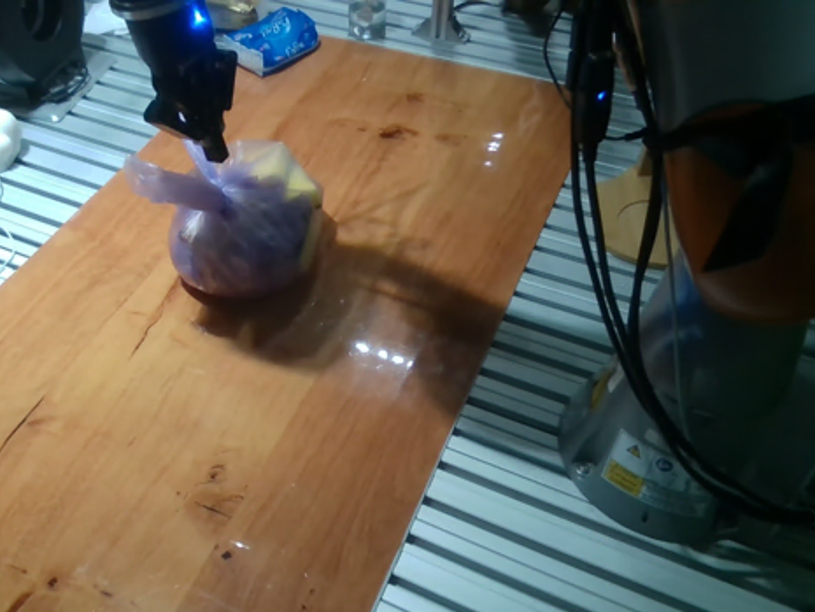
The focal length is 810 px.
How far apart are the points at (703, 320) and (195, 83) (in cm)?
48.8
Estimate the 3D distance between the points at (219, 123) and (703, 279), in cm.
49.5
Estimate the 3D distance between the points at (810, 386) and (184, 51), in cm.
60.5
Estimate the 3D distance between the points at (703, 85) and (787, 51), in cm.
4.5
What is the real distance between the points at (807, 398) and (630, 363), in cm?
13.9
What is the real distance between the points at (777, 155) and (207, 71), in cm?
50.2
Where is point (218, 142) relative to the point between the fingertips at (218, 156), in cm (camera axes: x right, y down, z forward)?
0.1, -1.3, -1.0
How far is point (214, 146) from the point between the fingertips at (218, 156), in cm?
2.7
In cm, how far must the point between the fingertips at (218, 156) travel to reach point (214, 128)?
3.3
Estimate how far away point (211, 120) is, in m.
0.82
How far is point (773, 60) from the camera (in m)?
0.46
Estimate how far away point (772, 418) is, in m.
0.66
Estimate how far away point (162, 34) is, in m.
0.71
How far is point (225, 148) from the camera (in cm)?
83.7
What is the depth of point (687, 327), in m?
0.67
